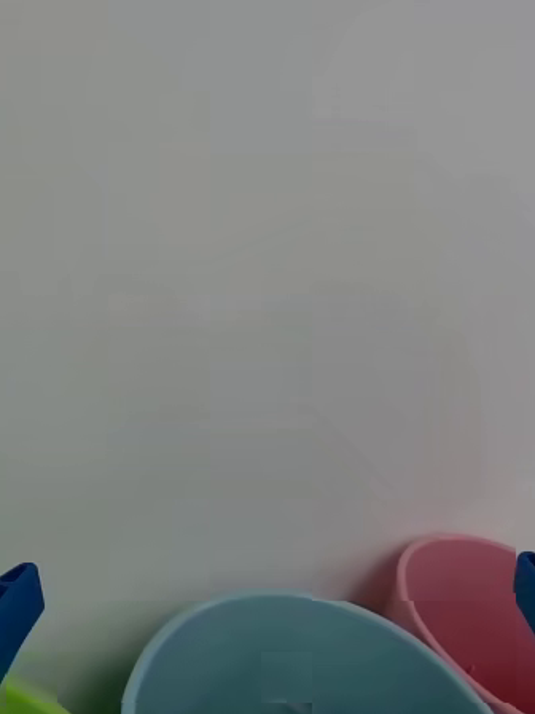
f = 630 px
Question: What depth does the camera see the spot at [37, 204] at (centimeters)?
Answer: 19.1

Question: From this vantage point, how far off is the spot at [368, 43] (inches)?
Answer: 9.0

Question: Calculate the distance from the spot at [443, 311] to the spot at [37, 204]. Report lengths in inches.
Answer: 7.9

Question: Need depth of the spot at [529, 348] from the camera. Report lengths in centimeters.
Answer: 37.2

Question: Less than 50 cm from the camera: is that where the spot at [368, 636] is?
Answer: yes

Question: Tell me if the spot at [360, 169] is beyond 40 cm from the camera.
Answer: no

